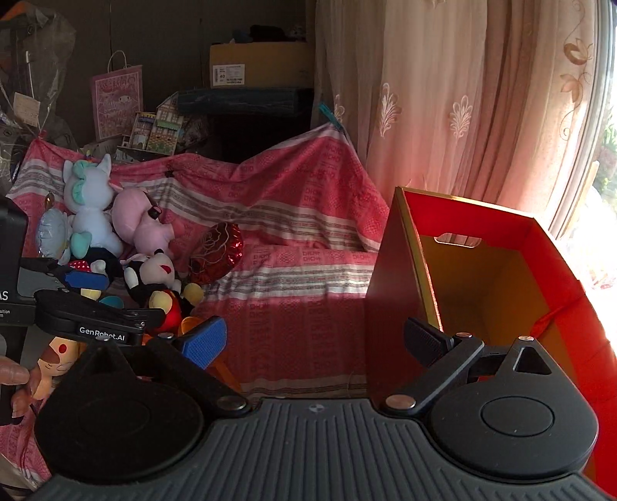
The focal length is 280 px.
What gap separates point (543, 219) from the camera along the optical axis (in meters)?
0.538

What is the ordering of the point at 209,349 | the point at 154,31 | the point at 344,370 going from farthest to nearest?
the point at 154,31
the point at 344,370
the point at 209,349

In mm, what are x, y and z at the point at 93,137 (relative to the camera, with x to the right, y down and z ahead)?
(-865, -435, 804)

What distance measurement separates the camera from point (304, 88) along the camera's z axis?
586mm

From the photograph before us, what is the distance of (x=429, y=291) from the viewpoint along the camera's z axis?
24.3cm

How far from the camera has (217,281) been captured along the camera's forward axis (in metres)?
0.552

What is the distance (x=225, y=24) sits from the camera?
2.438ft

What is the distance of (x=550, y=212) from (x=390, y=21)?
1.802 ft

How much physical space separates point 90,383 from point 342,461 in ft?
0.194

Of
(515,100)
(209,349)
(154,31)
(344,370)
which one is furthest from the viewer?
(154,31)

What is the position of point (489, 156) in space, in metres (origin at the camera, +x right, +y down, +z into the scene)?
(0.422, -0.229, 0.595)

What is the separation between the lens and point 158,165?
24.71 inches

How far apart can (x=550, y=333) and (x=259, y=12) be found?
45.01 inches

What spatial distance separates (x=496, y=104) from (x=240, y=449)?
0.766 m

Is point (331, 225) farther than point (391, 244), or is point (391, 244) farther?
point (331, 225)

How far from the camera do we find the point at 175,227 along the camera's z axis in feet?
1.743

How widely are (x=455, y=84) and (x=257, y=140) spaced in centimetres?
49.5

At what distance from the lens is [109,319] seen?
0.168 meters

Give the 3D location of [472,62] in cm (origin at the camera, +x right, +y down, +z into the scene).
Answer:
(30.4, -36.8, 41.9)

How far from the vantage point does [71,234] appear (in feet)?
1.369

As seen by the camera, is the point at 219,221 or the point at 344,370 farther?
the point at 219,221

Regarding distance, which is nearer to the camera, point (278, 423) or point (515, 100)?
point (278, 423)

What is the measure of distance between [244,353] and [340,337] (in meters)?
0.161
